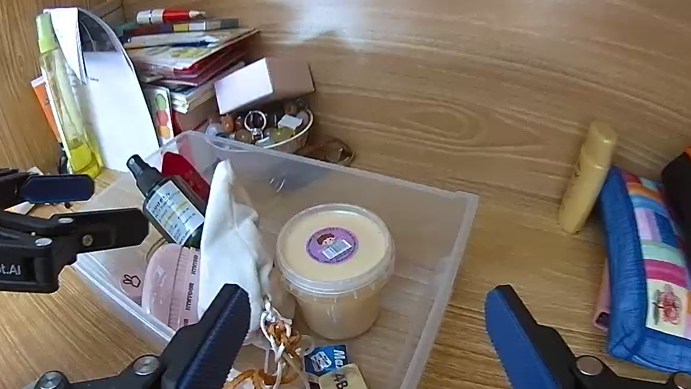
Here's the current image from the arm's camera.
<question>Not the length, the width: how wide is the purple label seen at (333, 243)?</question>
<answer>29 mm.</answer>
